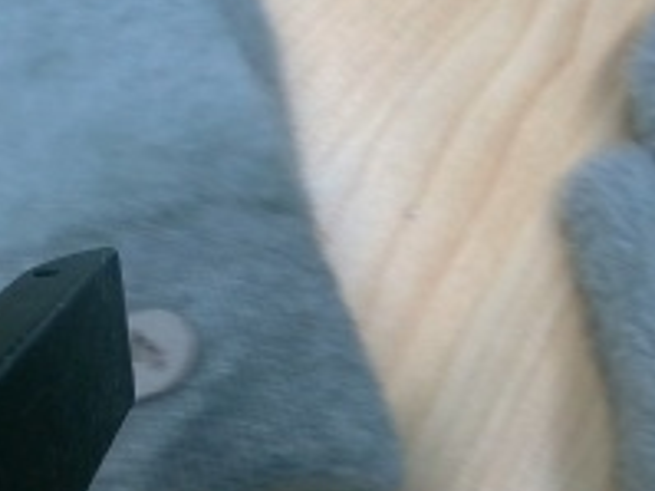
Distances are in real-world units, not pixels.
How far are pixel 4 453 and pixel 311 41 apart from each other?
0.521 feet

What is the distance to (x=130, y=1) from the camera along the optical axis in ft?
0.58

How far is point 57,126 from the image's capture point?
16.4cm

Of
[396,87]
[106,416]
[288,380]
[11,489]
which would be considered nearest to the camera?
[11,489]

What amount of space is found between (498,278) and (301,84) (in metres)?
0.08

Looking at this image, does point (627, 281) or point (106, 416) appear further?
point (627, 281)

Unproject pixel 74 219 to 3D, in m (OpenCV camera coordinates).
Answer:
(-0.053, -0.005, 0.153)

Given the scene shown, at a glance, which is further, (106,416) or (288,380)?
(288,380)

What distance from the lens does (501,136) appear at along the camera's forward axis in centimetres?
19.3

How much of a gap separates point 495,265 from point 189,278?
0.08 metres

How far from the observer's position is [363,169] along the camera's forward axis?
0.613ft

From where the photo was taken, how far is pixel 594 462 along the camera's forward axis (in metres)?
0.15

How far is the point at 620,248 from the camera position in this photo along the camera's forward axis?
0.16 m

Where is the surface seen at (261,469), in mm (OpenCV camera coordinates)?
(-12, 42, 130)

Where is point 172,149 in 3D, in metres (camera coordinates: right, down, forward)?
(-0.033, -0.020, 0.158)

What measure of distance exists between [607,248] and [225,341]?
3.61 inches

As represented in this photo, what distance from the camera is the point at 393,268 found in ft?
0.57

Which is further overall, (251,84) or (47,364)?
(251,84)

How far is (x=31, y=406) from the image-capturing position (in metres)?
0.08

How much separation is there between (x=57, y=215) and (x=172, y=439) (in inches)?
2.22

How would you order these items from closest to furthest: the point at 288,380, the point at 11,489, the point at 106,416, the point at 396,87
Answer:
the point at 11,489 → the point at 106,416 → the point at 288,380 → the point at 396,87

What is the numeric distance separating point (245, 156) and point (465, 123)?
0.07 m

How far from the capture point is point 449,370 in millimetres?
161
